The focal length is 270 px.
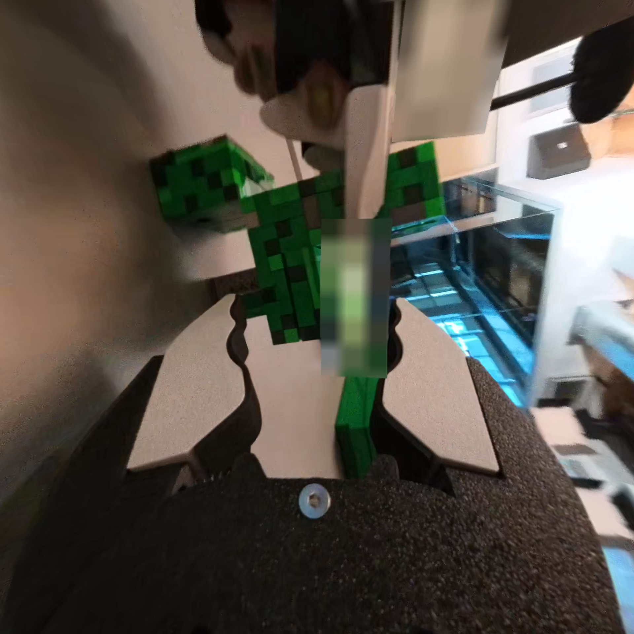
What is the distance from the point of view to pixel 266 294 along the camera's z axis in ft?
0.486

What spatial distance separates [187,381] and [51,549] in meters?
0.039

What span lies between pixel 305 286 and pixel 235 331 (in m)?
0.054

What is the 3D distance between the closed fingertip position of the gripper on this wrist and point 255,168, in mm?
92

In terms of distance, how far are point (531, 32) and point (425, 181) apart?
61.7 cm

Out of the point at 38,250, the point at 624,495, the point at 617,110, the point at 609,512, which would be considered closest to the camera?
the point at 38,250

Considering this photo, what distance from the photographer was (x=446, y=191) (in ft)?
12.445

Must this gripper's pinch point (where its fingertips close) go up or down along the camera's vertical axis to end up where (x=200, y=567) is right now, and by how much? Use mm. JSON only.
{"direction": "down", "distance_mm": 49}

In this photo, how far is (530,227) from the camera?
3.307 m

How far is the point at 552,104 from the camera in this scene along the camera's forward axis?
9.388 feet

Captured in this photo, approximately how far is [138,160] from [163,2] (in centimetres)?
13.8

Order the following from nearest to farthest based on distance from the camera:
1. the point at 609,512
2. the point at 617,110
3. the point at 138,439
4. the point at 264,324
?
the point at 138,439 < the point at 264,324 < the point at 609,512 < the point at 617,110

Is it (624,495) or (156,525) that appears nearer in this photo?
(156,525)

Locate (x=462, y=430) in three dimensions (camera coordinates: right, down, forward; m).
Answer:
(0.036, 0.028, 0.066)

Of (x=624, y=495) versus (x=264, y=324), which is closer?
(x=264, y=324)

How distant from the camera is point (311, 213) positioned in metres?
0.133

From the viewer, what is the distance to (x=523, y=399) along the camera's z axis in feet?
13.219

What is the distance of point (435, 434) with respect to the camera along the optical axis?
0.214ft

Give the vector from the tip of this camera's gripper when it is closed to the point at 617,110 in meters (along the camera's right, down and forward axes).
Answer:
(3.089, -2.109, 2.590)

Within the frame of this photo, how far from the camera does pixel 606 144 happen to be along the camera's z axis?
292.1 cm

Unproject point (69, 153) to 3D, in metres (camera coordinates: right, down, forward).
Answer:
(-0.097, -0.064, 0.105)

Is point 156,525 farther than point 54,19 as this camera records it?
No

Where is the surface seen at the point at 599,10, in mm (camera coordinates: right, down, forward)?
(468, -508, 440)

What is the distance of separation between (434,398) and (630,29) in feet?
6.141

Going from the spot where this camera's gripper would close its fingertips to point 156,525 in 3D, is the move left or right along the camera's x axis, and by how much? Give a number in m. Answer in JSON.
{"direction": "left", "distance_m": 0.028}

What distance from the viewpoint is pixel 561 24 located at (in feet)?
1.468

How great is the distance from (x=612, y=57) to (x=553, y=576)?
1932 millimetres
